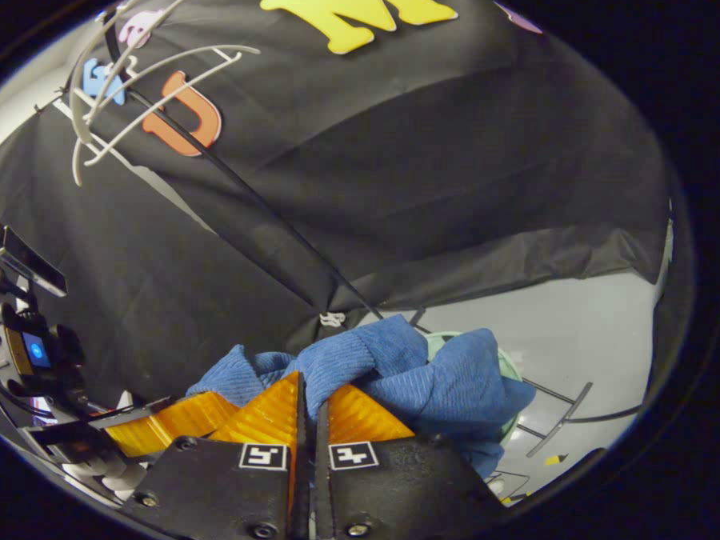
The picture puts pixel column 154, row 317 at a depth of 26.4 in.
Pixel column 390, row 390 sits 5.0 in from the camera.
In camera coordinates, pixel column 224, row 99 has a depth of 16.5 in.
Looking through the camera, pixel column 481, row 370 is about 5.2 in away.
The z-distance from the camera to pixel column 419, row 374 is 5.1 in.
